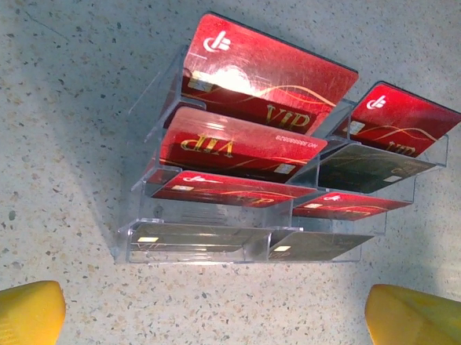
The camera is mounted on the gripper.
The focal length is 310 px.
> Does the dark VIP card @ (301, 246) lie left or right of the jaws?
right
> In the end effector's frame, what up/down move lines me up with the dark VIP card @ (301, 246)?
Down: 72 mm
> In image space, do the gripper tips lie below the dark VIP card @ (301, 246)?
Yes
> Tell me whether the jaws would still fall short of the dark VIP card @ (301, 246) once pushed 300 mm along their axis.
No
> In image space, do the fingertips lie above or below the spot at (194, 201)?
Below
